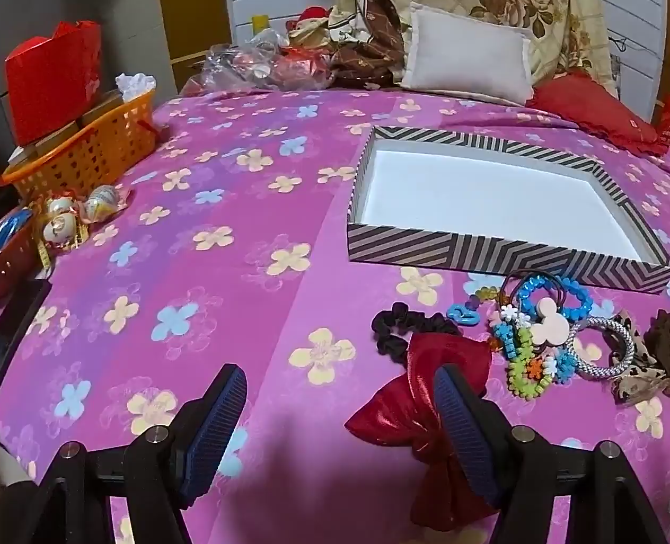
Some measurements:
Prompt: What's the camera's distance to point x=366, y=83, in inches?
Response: Roughly 33.0 in

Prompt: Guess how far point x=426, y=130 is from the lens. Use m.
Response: Roughly 0.378 m

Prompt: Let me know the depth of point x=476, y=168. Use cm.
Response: Roughly 36.8 cm

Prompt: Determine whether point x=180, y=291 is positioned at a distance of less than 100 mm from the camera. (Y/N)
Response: N

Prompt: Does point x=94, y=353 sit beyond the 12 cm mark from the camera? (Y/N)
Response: Y

